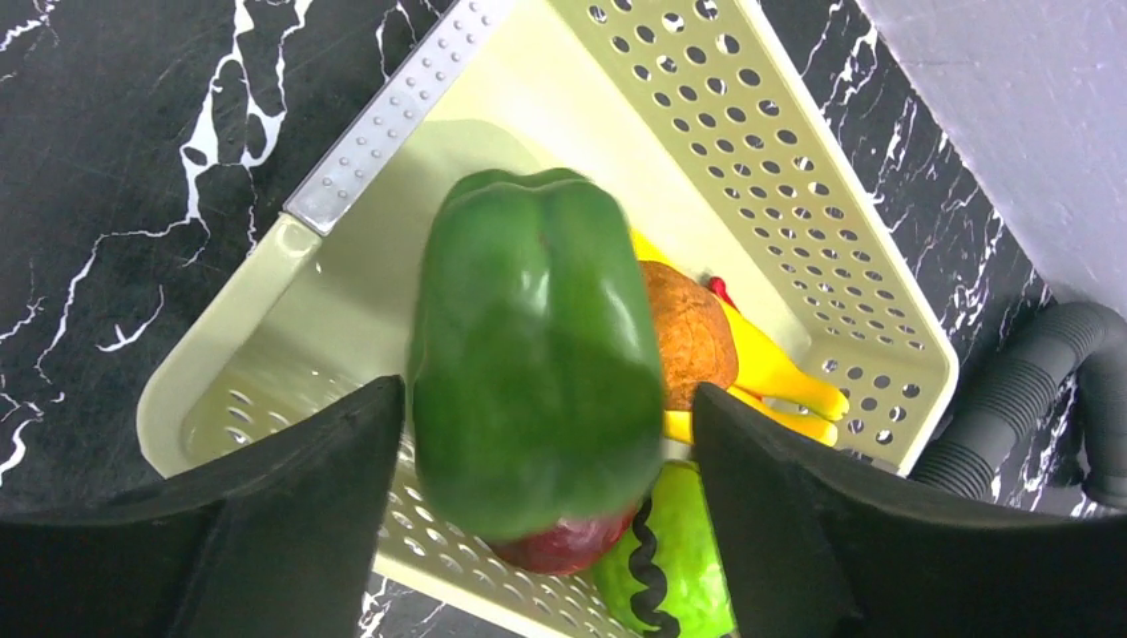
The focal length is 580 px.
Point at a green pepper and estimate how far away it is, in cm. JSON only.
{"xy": [533, 362], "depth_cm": 13.0}
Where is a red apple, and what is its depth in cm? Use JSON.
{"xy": [557, 552], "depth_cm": 20.8}
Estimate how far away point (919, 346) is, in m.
0.296
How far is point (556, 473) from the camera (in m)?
0.135
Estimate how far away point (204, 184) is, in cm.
19.4
